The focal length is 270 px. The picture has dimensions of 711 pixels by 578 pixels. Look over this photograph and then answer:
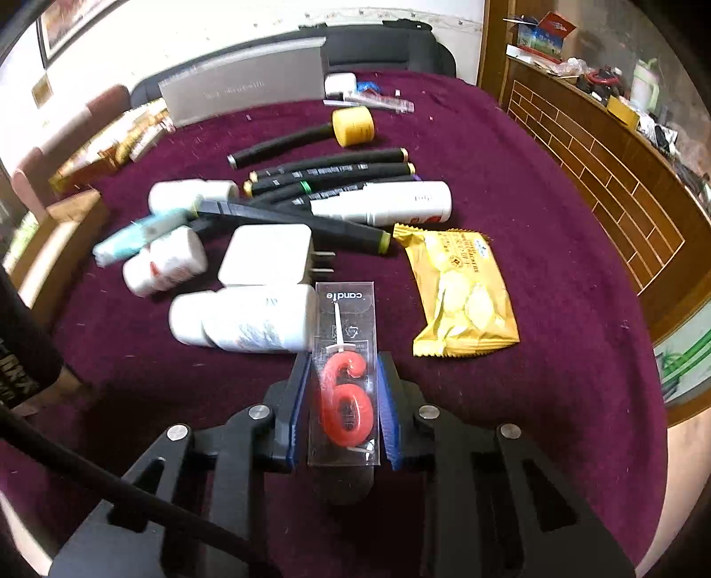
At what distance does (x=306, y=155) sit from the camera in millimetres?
255

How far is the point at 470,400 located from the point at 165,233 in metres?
0.226

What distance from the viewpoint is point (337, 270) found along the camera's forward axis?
173 millimetres

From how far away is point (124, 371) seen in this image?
13.9 centimetres

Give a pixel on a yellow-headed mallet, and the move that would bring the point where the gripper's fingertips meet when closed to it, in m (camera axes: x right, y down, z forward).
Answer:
[352,126], offset (0.009, -0.201, 0.106)

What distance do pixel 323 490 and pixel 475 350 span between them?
0.338 ft

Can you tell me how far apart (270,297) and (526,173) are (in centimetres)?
29.2

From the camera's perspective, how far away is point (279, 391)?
0.096 m

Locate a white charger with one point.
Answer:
[266, 259]

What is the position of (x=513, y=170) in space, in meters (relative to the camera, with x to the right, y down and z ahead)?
(0.187, -0.132, 0.233)

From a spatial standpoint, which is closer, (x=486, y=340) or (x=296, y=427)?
(x=296, y=427)

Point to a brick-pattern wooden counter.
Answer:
(599, 146)

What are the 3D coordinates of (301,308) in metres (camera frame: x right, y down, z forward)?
(-0.018, 0.007, 0.123)

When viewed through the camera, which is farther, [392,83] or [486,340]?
[392,83]

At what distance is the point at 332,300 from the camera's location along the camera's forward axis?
13.6 centimetres

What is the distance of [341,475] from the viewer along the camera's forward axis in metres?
0.109

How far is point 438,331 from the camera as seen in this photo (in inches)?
5.00

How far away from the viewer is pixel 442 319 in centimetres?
12.7

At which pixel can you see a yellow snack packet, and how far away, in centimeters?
(462, 293), 12.8 centimeters

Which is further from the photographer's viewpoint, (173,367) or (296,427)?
(173,367)

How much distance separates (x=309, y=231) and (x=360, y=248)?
0.036 meters
